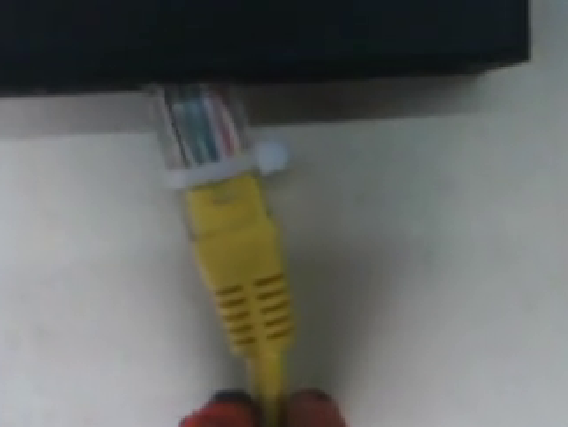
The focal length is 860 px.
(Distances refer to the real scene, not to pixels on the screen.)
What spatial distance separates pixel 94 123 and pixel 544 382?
73mm

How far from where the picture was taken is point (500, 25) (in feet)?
0.339

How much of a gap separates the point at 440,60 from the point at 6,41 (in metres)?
0.052

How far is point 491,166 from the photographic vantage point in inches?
4.74

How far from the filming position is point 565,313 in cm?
12.3

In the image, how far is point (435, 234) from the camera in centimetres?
12.2

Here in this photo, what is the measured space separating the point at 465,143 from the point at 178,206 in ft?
0.134

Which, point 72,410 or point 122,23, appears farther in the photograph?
point 72,410

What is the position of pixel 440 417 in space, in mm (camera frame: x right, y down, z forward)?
(22, 29, 125)

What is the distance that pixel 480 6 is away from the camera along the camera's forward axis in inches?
4.06

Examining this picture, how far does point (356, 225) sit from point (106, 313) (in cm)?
3.8

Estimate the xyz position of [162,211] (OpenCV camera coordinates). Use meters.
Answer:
(-0.017, 0.000, 0.122)

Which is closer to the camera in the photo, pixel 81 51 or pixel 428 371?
pixel 81 51

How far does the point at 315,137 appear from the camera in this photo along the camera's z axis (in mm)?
121

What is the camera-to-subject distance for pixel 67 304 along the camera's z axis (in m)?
0.124

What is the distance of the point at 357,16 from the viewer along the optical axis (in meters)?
0.103

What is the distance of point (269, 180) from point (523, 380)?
46mm

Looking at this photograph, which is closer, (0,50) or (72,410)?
(0,50)

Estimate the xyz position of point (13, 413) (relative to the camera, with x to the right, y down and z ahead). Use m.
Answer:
(-0.040, 0.029, 0.126)

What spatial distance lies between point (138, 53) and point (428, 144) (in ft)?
0.138

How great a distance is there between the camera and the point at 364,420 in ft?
0.411
